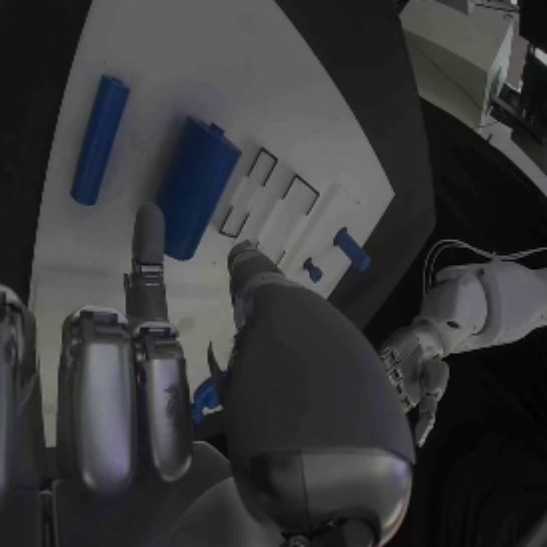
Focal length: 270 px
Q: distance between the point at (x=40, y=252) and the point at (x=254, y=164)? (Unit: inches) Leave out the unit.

5.4

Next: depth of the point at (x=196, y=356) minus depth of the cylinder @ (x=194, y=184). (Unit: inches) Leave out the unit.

5.6

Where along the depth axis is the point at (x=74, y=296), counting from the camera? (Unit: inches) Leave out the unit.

5.1

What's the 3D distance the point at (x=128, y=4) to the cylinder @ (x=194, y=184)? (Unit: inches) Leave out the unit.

3.1

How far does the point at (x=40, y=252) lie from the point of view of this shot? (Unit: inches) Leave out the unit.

4.3

